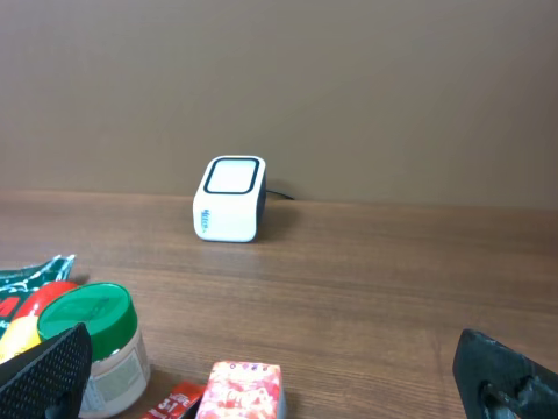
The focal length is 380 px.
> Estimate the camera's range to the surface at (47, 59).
62.6 cm.
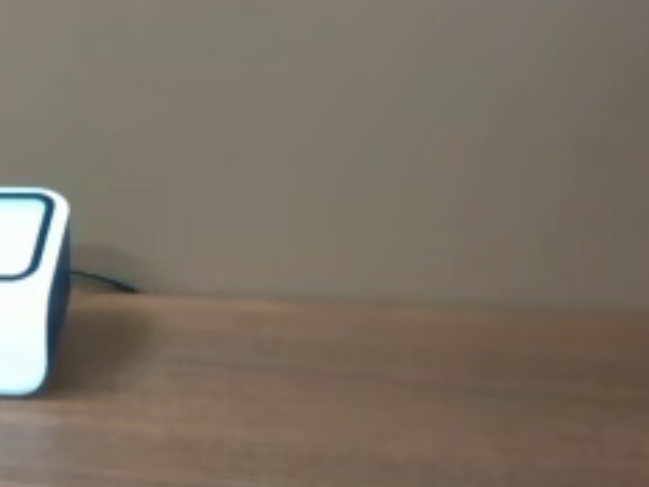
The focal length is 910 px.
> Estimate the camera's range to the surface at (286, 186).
61.6 cm.
